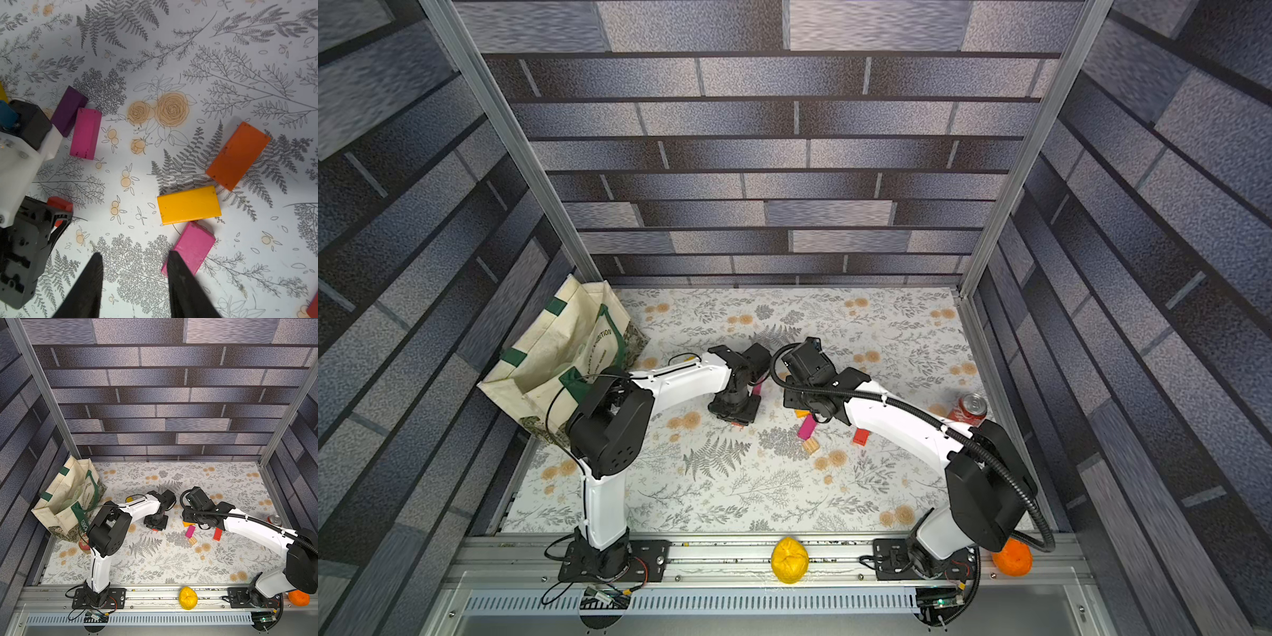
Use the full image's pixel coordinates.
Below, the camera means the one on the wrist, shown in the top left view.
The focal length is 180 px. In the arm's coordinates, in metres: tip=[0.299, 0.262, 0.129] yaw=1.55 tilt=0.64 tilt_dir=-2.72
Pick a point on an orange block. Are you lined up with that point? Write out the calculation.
Orange block: pixel (236, 155)
Spot straight below the gripper: (163, 222)
Gap right in the image ~ 0.073 m
Gap up in the image ~ 0.065 m
Image right, in the arm's axes = (cos(yaw), sin(yaw)) = (cos(1.55), sin(1.55)) = (0.021, 1.000)
Image up, in the arm's axes = (-sin(yaw), cos(yaw)) = (-1.000, 0.021)
Move = gap right * image right + gap up * image up = 0.073 * (0.021, 1.000) + 0.065 * (-1.000, 0.021) = (-0.063, 0.074) m
Goal = tip + move = (0.299, 0.262) + (-0.063, 0.074) = (0.236, 0.336) m
Length of the move = sqrt((-0.063)**2 + 0.074**2) = 0.097 m
Lined up (within 0.02 m)? 0.097 >= 0.02, so no
